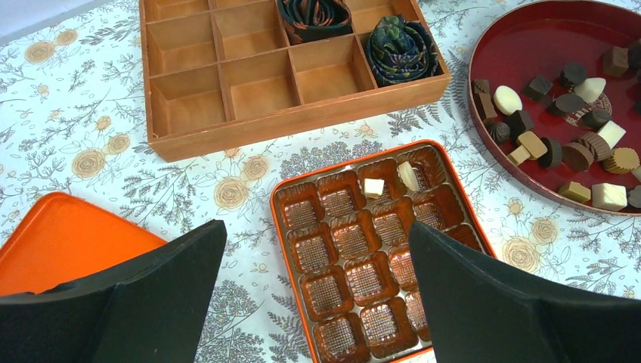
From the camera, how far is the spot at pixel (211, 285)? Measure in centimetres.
13.2 centimetres.
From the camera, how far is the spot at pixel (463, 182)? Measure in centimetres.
37.5 centimetres.
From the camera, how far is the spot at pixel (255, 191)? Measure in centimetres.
37.4 centimetres.
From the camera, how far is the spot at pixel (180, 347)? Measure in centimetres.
10.2 centimetres.
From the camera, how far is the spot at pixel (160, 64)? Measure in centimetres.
42.2 centimetres.
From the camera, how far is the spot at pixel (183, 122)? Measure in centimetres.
40.2 centimetres.
